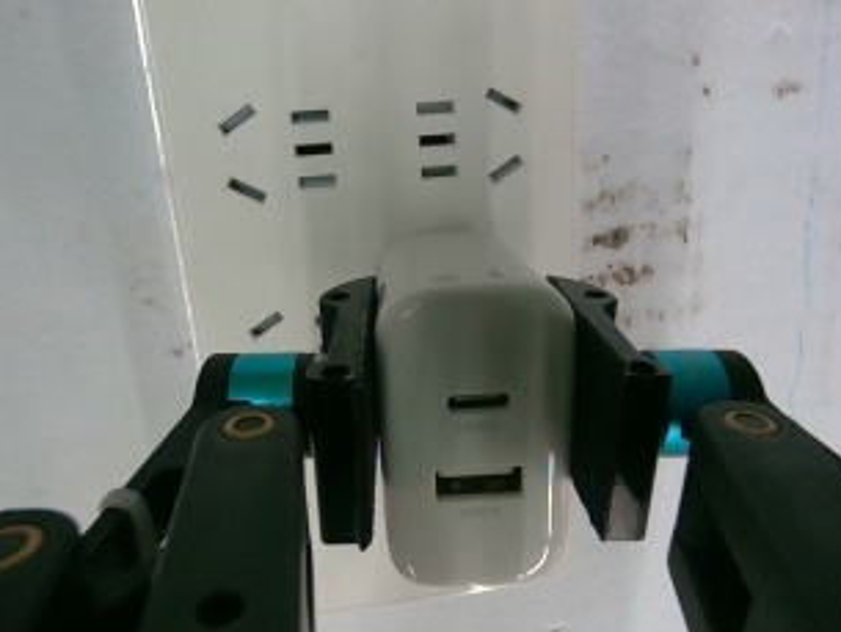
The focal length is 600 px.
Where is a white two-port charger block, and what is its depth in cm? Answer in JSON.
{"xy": [475, 332], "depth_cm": 8.1}
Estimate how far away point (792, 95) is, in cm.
16.0
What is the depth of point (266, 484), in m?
0.063
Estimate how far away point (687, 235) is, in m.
0.166
